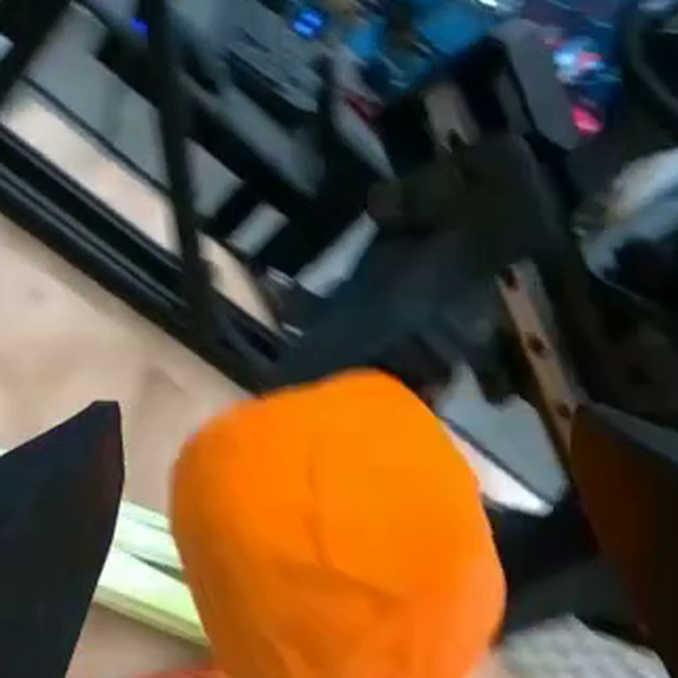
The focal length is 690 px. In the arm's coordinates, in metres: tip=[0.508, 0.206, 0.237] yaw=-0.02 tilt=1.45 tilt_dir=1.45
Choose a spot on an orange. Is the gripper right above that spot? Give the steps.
Orange: at (343, 529)
Where the gripper would land: (249, 522)
Offset right in the picture ≈ 0.014 m
Offset up in the picture ≈ 0.000 m
Picture right, in the arm's axes = (cos(yaw), sin(yaw)) = (cos(-0.02), sin(-0.02)) = (1.000, -0.020)
Picture up, in the arm's axes = (-sin(yaw), cos(yaw)) = (0.020, 1.000)
Move = offset right * picture right + offset up * picture up = 0.014 * (1.000, -0.020) + 0.000 * (0.020, 1.000) = (0.014, 0.000) m
Goal = tip + move = (0.508, 0.206) + (0.014, 0.000) = (0.522, 0.206) m
Length of the move = sqrt(0.014^2 + 0.000^2) = 0.014 m
Lined up (within 0.02 m)? 0.014 < 0.02, so yes
